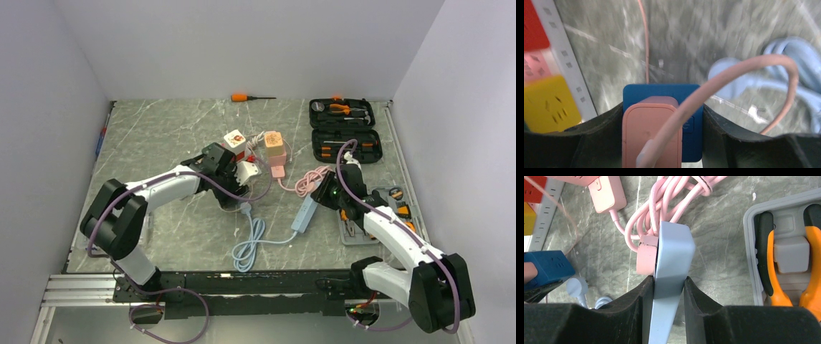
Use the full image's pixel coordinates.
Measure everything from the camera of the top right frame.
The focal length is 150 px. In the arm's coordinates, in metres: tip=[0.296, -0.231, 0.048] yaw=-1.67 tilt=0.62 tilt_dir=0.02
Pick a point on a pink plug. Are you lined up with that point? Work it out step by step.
Pink plug: at (652, 136)
Spot straight below the gripper: (665, 102)
Error right in the image ~ -0.001 m
Error up in the image ~ 0.006 m (measured parallel to the ground, though from here the point appears below the landing spot)
Image right, in the arm's axes = (cos(yaw), sin(yaw)) = (cos(-1.67), sin(-1.67)) = (-0.099, -0.995)
Image up, in the arm's axes = (-sin(yaw), cos(yaw)) = (0.995, -0.099)
Move = error right * image right + error up * image up = -0.001 * (-0.099, -0.995) + 0.006 * (0.995, -0.099) = (0.006, 0.000) m
Target = tip + move = (0.296, -0.231) + (0.006, 0.000) = (0.302, -0.231) m
Length of the move = sqrt(0.006**2 + 0.000**2) = 0.006 m
Lined up (within 0.02 m)? 0.006 < 0.02, so yes
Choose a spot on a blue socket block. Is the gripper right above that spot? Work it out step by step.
Blue socket block: at (695, 136)
Spot straight below the gripper: (665, 102)
Error right in the image ~ 0.027 m
Error up in the image ~ -0.009 m
Image right, in the arm's axes = (cos(yaw), sin(yaw)) = (cos(-1.67), sin(-1.67)) = (-0.099, -0.995)
Image up, in the arm's axes = (-sin(yaw), cos(yaw)) = (0.995, -0.099)
Move = error right * image right + error up * image up = 0.027 * (-0.099, -0.995) + (-0.009) * (0.995, -0.099) = (-0.012, -0.026) m
Target = tip + move = (0.296, -0.231) + (-0.012, -0.026) = (0.284, -0.257) m
Length of the move = sqrt((-0.012)**2 + (-0.026)**2) = 0.029 m
Lined up (within 0.02 m)? 0.029 >= 0.02, so no
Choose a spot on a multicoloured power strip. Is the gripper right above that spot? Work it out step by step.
Multicoloured power strip: at (548, 105)
Spot straight below the gripper: (665, 102)
Error right in the image ~ -0.102 m
Error up in the image ~ 0.003 m
Image right, in the arm's axes = (cos(yaw), sin(yaw)) = (cos(-1.67), sin(-1.67)) = (-0.099, -0.995)
Image up, in the arm's axes = (-sin(yaw), cos(yaw)) = (0.995, -0.099)
Move = error right * image right + error up * image up = -0.102 * (-0.099, -0.995) + 0.003 * (0.995, -0.099) = (0.013, 0.101) m
Target = tip + move = (0.296, -0.231) + (0.013, 0.101) = (0.309, -0.130) m
Length of the move = sqrt(0.013**2 + 0.101**2) = 0.102 m
Lined up (within 0.02 m)? 0.102 >= 0.02, so no
